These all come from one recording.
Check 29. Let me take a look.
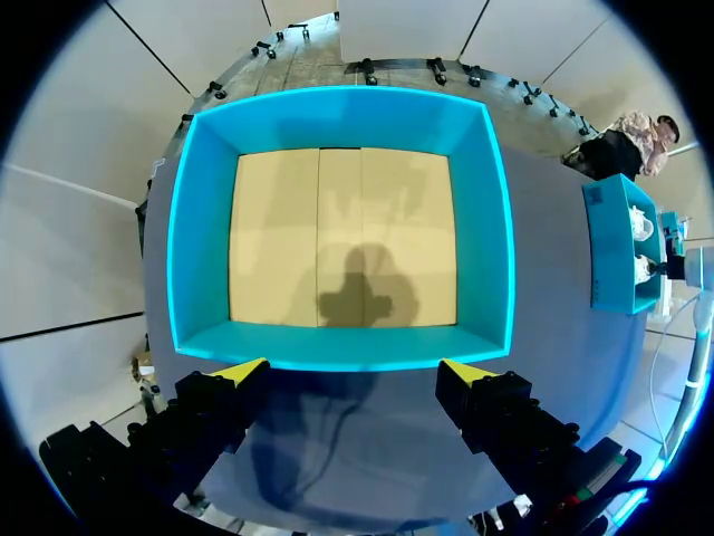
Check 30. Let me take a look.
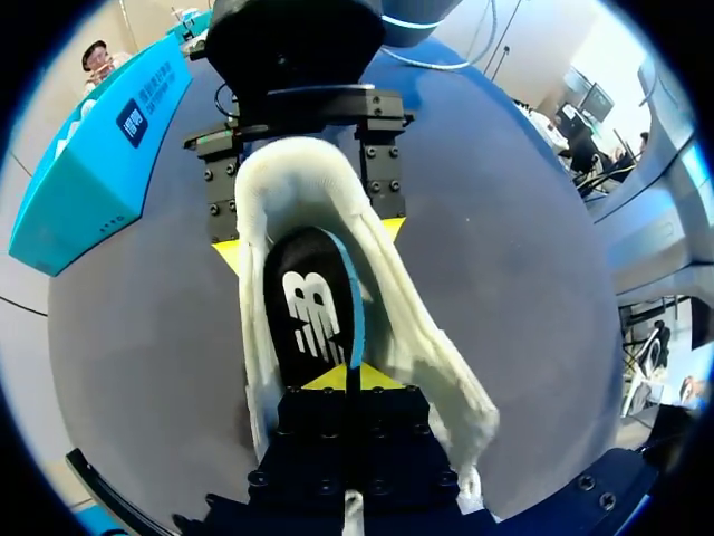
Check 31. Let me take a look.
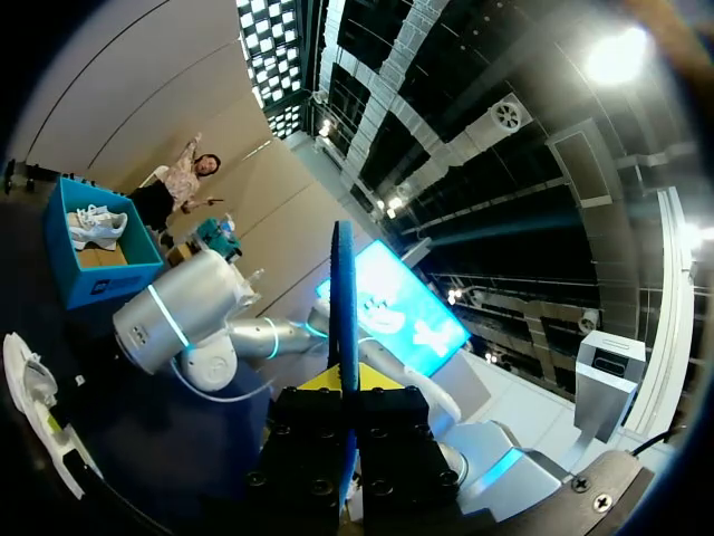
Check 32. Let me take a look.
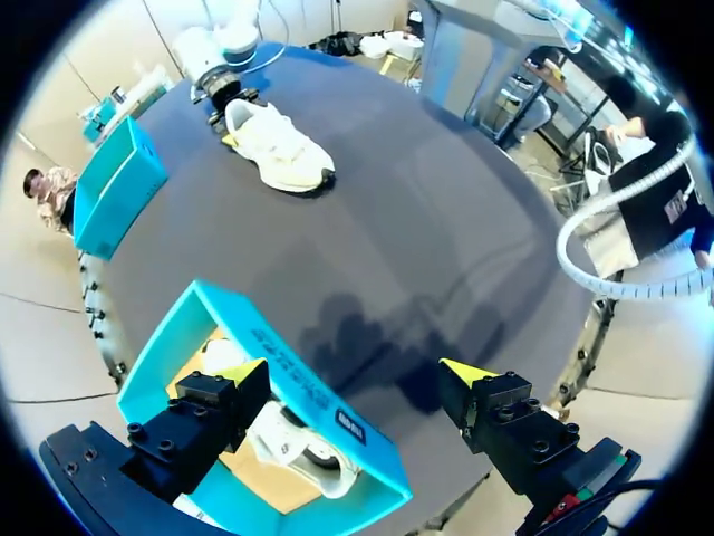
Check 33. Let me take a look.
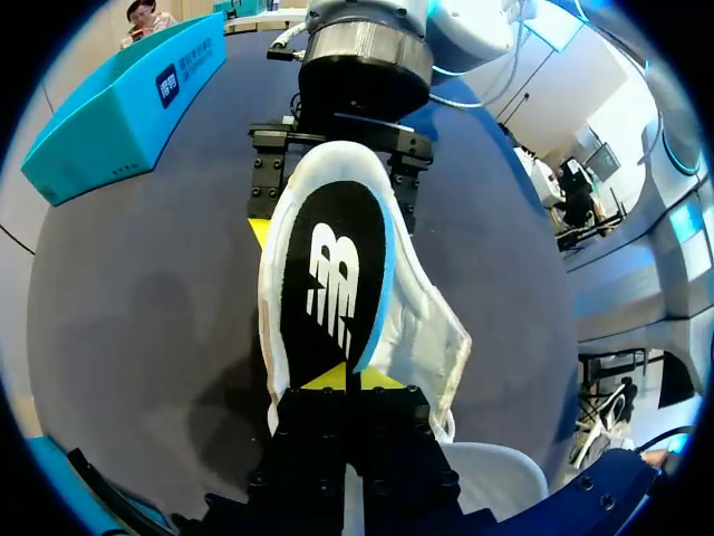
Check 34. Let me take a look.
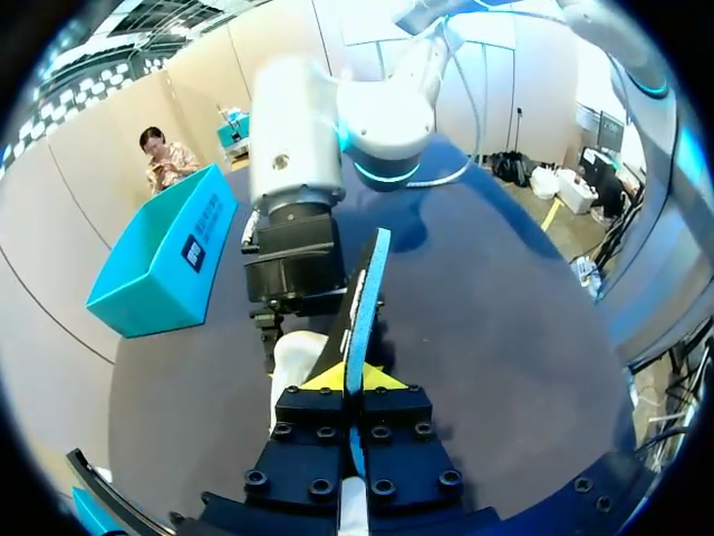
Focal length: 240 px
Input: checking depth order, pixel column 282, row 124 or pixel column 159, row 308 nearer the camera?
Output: pixel column 282, row 124
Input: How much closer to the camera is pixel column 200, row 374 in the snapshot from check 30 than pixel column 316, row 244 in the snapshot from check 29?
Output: 19.1 cm
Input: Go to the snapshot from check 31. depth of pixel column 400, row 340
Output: 158.7 cm
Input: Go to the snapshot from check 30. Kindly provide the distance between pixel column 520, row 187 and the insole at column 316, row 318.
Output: 28.9 cm
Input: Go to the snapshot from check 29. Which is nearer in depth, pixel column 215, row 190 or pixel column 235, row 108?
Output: pixel column 235, row 108
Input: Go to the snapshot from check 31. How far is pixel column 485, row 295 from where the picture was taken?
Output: 582.5 cm
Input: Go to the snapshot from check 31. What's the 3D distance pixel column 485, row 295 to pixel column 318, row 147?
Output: 690.6 cm
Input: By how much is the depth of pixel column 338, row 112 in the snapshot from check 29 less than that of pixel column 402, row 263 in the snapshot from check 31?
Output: 149.8 cm
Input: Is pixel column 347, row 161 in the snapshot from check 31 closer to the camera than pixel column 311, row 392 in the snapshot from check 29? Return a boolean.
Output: false
